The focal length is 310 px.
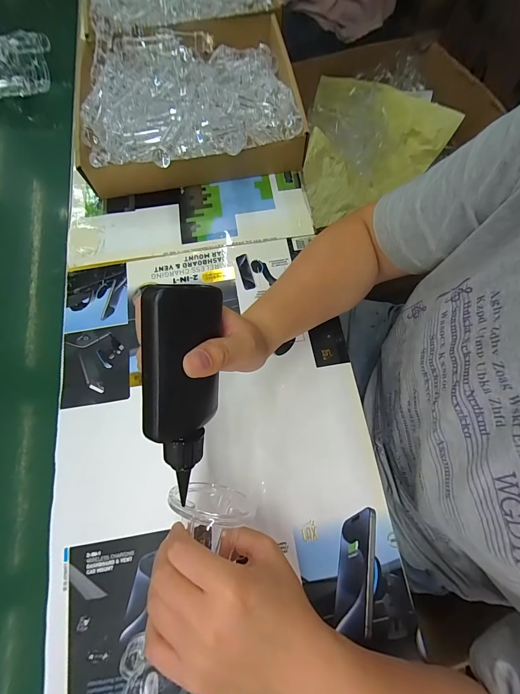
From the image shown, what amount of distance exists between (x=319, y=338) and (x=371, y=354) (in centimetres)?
16.5

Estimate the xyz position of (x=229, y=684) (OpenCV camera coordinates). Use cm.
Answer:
(-1.8, 20.0, 18.8)

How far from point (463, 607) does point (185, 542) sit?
0.428m

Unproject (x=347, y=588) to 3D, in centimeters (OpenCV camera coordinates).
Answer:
(8.2, 22.6, 29.7)

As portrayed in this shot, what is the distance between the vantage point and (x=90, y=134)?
0.417 metres

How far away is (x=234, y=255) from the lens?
0.418 meters

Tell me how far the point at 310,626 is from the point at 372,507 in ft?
0.455

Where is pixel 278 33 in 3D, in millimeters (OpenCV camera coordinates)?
(29, -492, 491)

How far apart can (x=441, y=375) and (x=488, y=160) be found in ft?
0.566

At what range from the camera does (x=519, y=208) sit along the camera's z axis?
22.5 centimetres

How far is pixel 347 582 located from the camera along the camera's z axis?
0.978 feet

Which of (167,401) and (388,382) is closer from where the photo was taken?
(167,401)

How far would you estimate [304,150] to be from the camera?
0.433 m

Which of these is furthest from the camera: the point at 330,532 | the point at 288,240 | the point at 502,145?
the point at 288,240

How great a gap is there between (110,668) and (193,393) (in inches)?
11.24

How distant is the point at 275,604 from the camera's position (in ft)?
0.657

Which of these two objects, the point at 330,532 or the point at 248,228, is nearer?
the point at 330,532

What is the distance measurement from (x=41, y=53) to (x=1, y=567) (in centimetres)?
102.3

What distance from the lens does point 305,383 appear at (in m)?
0.360

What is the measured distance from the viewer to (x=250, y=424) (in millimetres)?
346

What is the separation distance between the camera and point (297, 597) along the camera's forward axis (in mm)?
218

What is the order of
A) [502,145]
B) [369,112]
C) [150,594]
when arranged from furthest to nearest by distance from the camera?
[369,112], [502,145], [150,594]

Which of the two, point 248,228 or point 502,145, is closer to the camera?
point 502,145
